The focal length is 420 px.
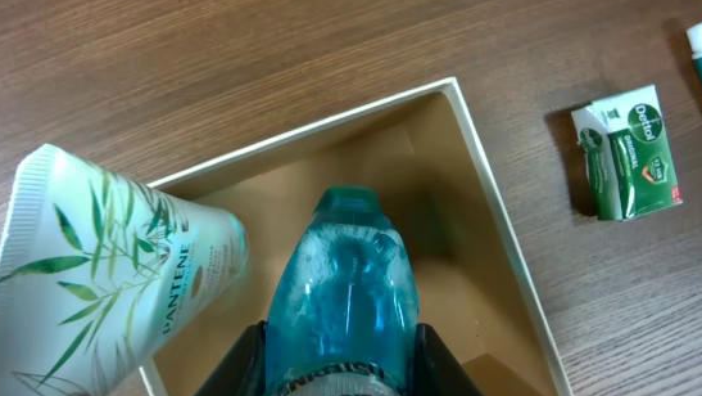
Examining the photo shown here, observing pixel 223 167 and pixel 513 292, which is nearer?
pixel 223 167

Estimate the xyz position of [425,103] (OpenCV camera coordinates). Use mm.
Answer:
(40, -51, 225)

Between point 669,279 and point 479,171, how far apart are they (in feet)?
0.76

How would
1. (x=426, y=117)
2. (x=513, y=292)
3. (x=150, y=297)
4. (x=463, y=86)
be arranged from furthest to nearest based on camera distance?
(x=463, y=86) → (x=426, y=117) → (x=513, y=292) → (x=150, y=297)

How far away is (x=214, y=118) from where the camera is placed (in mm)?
289

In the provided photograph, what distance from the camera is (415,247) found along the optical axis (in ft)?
0.98

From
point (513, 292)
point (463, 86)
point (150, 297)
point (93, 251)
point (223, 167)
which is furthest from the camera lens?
point (463, 86)

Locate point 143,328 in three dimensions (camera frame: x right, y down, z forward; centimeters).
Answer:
(-6.5, 4.1, 12.9)

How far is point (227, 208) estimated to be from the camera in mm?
287

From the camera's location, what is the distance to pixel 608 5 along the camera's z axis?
31.9cm

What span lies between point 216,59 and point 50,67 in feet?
0.37

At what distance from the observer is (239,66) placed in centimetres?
29.1

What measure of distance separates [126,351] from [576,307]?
30.7cm

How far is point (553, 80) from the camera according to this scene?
0.31 metres

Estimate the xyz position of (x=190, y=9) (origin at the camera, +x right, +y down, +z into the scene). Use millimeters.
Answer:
(-113, -132, 288)

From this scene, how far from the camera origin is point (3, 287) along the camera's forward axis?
0.08 metres

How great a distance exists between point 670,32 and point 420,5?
198 mm

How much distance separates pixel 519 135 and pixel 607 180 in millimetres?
67

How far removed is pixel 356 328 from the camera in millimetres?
84

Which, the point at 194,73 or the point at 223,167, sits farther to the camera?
the point at 194,73

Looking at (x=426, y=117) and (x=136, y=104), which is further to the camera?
(x=136, y=104)

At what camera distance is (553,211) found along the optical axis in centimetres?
31.3

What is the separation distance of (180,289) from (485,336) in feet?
0.75
